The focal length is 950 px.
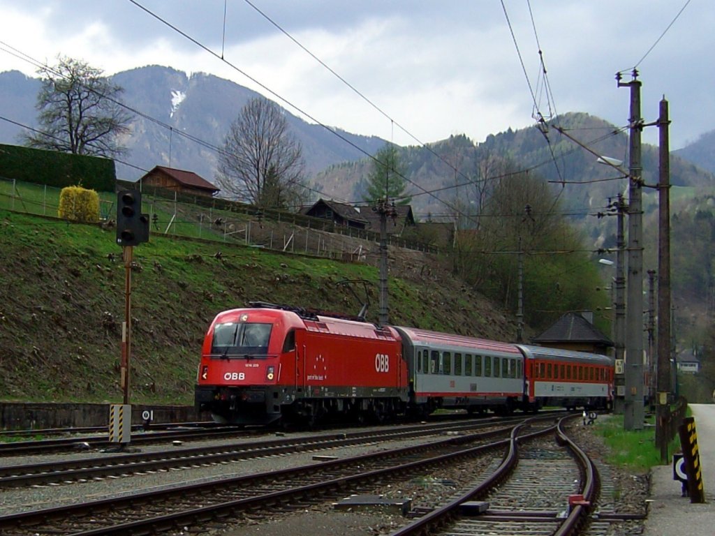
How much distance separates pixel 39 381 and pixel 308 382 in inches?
358

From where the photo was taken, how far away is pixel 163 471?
15.0 m

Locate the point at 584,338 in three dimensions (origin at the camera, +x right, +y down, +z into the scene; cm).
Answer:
(1701, 527, 7100)

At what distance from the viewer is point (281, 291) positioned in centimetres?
4881

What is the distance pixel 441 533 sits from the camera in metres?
10.5

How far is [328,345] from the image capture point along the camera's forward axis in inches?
1035

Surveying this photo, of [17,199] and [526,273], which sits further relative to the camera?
[526,273]

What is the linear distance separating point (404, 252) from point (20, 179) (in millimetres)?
34766

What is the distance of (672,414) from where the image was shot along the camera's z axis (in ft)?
74.3

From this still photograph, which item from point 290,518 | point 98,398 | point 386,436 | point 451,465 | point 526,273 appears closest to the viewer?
point 290,518

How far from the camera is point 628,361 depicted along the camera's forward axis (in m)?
25.9

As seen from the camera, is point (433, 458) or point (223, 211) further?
point (223, 211)

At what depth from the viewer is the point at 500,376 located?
40312 mm

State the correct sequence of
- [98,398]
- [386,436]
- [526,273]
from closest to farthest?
[386,436] → [98,398] → [526,273]

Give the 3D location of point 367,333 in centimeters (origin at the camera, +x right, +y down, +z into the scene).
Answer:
(31, 200, 2903)

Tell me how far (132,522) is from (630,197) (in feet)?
62.7

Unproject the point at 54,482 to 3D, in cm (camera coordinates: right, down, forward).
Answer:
(-421, 299, 1316)

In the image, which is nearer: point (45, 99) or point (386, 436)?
point (386, 436)

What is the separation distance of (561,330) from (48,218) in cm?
4340

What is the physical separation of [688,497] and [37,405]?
16.8m

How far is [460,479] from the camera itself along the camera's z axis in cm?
1596

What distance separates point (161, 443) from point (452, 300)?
175 ft

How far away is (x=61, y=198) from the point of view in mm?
42875
